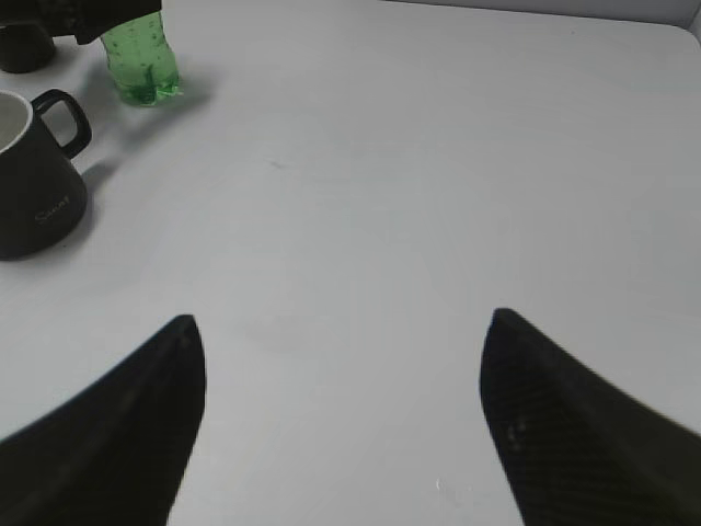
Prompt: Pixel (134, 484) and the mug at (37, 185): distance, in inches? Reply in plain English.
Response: roughly 13.5 inches

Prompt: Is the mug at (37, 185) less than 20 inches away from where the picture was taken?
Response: yep

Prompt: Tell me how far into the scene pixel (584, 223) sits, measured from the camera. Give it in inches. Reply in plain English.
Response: Somewhere near 16.5 inches.

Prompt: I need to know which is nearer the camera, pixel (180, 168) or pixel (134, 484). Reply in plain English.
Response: Closer: pixel (134, 484)

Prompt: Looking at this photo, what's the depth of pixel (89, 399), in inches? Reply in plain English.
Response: Somewhere near 3.3 inches.

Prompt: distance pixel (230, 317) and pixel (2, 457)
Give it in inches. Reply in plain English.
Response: Estimated: 11.8 inches.

